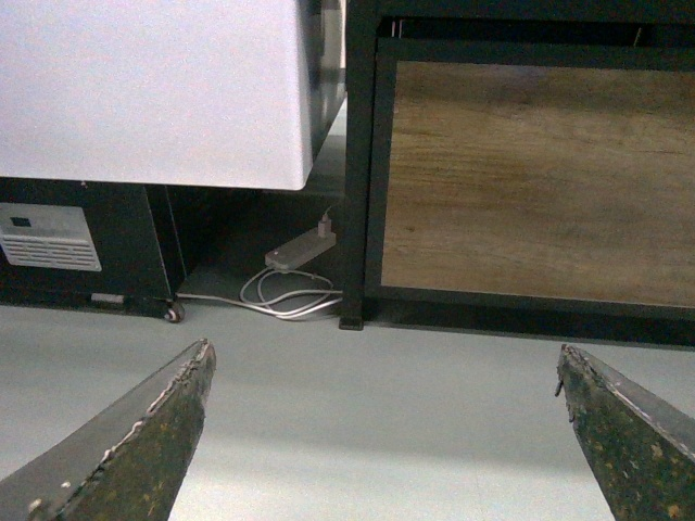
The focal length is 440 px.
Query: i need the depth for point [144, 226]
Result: 0.871m.
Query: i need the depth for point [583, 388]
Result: 0.090m.
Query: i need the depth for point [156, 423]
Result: 0.075m.
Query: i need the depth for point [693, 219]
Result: 0.749m.
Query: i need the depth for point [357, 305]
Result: 0.907m.
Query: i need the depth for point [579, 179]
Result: 0.729m.
